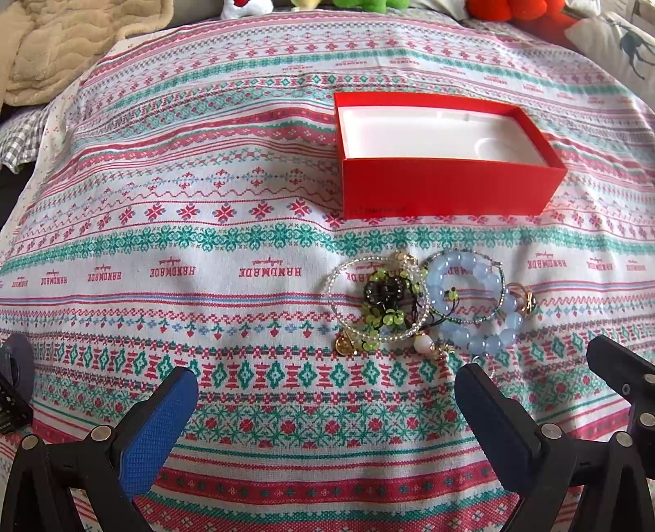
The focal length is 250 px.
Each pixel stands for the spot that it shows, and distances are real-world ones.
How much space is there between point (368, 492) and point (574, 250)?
0.25 m

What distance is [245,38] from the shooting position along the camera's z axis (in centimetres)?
35.2

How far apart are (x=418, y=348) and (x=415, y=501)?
0.09 m

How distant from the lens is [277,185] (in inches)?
8.85

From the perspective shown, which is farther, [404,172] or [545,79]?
[545,79]

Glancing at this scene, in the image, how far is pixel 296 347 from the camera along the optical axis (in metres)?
0.17

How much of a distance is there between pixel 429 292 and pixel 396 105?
0.539 ft

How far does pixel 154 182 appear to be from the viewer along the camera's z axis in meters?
0.22

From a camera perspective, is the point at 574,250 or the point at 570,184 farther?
the point at 570,184

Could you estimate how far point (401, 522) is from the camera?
117 millimetres

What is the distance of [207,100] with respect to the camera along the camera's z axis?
0.29 meters

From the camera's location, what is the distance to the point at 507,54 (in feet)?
1.11

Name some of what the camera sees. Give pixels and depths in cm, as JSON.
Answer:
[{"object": "empty red box", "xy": [446, 190], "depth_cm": 19.8}, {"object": "bedspread", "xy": [204, 204], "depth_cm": 21.8}]

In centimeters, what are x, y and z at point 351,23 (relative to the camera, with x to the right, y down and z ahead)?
(3.8, -40.0, 35.1)

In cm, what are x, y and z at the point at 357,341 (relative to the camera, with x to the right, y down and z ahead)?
(1.8, 3.9, 17.6)

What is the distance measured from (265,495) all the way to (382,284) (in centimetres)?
14.5

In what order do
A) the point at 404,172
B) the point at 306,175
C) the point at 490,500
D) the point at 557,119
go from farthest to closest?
the point at 557,119
the point at 306,175
the point at 404,172
the point at 490,500

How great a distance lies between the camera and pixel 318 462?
0.452 feet
